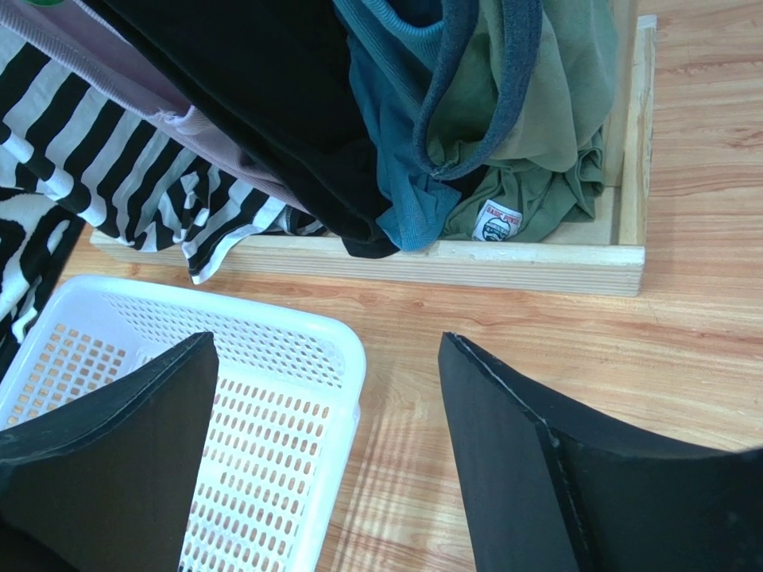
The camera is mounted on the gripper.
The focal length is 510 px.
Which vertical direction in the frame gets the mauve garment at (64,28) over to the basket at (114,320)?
Down.

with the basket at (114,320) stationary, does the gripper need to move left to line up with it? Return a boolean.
True

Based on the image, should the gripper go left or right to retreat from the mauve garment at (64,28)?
Right.

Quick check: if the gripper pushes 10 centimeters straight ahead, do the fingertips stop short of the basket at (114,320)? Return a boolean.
True

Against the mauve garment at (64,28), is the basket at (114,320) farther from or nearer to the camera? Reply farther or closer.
Farther.

